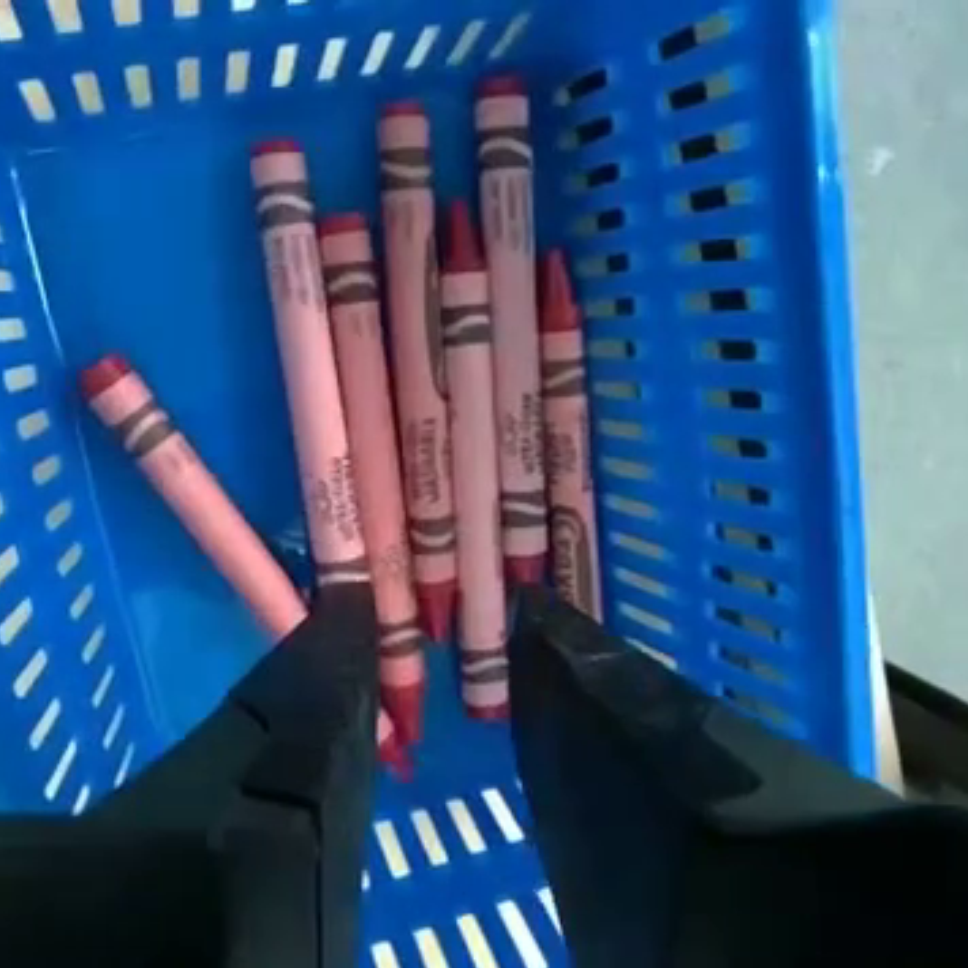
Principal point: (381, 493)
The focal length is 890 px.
(1) From the spot where the gripper fingertips meet, where is the red crayon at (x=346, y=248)? I want three numbers in cm, along the camera axes x right, y down, z forward.
Solution: (-1.5, -5.6, 3.4)
